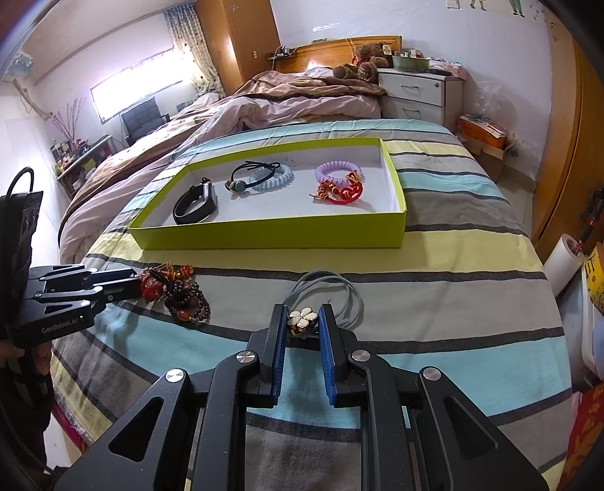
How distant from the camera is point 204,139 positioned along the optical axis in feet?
2.228

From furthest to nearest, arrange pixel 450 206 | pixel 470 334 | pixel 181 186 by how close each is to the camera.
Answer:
pixel 181 186 > pixel 450 206 > pixel 470 334

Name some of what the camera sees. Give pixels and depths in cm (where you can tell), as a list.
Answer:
- grey hair tie (328, 291)
- rumpled pink duvet (226, 125): 72.0 cm
- white nightstand (419, 94): 85.7 cm

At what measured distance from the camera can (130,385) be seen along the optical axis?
118mm

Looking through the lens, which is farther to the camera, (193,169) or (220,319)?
(193,169)

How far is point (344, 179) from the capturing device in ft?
0.740

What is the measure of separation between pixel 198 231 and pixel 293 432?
6.56 inches

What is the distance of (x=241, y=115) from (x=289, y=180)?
27.43 inches

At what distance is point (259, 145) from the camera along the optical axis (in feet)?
1.244

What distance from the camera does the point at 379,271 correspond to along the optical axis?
0.510 feet

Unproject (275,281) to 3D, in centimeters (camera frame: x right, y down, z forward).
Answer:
(-1.8, 2.1, 16.7)

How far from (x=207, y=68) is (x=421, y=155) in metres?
2.983

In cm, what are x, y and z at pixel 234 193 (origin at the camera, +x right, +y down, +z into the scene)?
(-7.8, -7.1, 26.3)

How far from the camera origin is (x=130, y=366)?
130 mm

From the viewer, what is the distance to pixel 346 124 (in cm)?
37.7

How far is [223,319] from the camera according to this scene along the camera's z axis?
5.96 inches

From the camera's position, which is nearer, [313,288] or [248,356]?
[248,356]

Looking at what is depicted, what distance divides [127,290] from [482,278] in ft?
0.943
